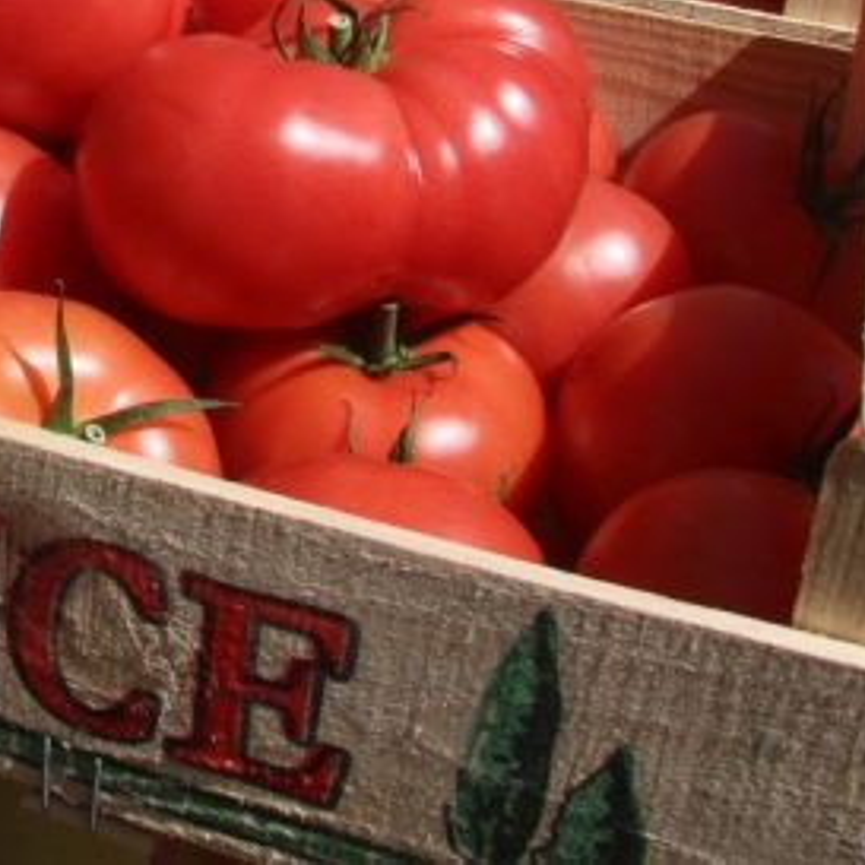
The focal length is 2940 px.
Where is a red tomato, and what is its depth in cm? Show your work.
Position in the image: (343, 160)
Edge pixels: (90, 217), (584, 109)
Apparent size = √((584 − 90)² + (217 − 109)²) = 506 px
Actual size ≈ 10.8 cm
Distance = focal length × actual size ÷ apparent size = 2940 × 10.8 ÷ 506 = 62.8 cm
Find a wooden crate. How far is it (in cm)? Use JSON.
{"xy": [45, 527], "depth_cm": 55.7}
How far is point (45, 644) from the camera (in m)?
0.57
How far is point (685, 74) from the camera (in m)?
0.77
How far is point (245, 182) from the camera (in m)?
0.61
